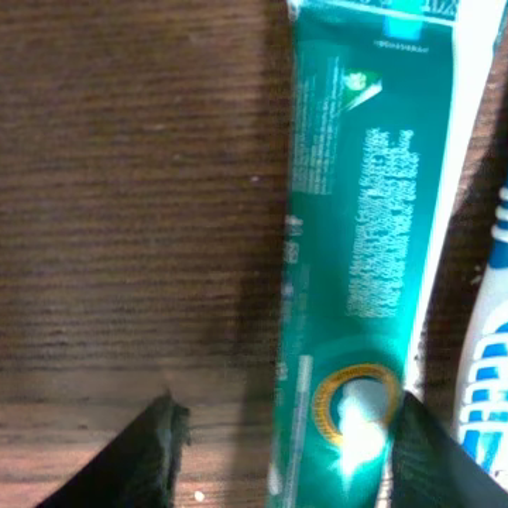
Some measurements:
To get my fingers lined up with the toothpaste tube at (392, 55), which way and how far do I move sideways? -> About 19 mm to the right.
